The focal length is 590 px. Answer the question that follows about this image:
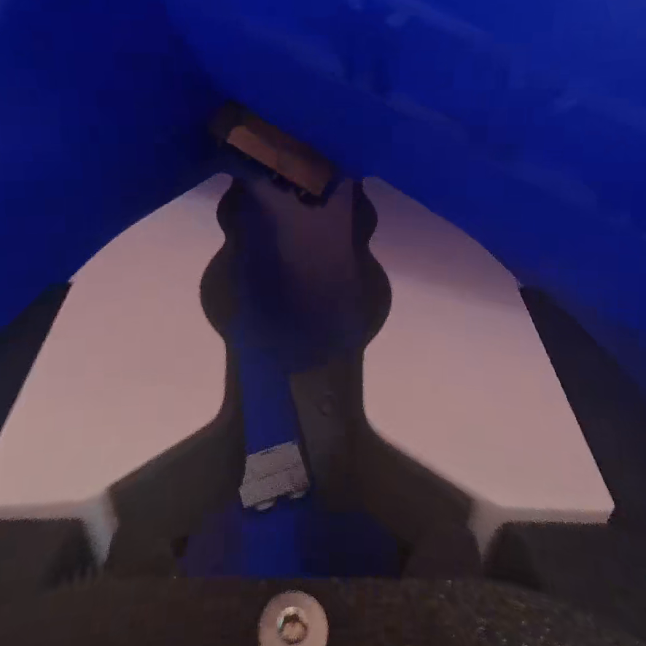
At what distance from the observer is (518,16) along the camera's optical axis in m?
0.060

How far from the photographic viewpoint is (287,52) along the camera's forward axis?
0.095 meters

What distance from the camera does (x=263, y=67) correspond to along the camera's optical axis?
0.106 meters

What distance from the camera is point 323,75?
0.096 m

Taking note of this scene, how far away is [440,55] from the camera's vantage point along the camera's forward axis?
0.074 metres

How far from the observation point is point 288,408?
0.488ft

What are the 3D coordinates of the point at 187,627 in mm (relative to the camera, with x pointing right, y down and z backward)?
(-11, 24, -54)

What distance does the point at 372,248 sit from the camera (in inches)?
4.00

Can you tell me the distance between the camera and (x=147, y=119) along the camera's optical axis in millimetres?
119

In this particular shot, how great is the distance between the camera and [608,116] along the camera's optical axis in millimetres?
70
